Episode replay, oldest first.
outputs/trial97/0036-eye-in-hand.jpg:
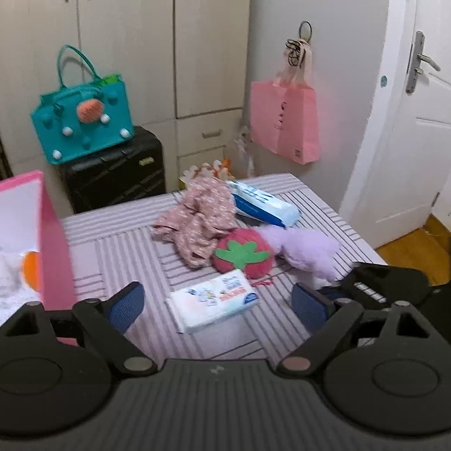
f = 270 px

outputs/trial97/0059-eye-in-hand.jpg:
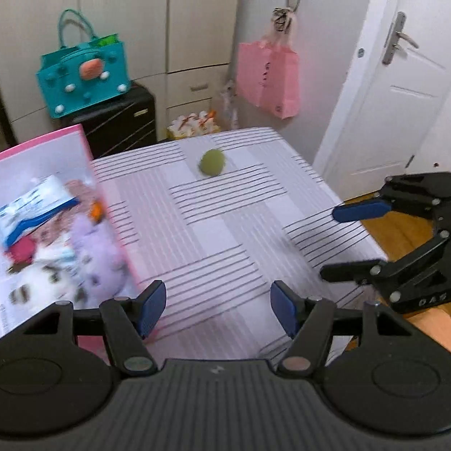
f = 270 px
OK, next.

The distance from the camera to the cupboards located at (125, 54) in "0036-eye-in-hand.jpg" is 79.3 centimetres.
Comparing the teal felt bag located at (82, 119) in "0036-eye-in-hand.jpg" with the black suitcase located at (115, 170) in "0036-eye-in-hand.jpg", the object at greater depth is the black suitcase.
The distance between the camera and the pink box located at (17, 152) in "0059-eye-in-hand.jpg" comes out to 30.0 centimetres.
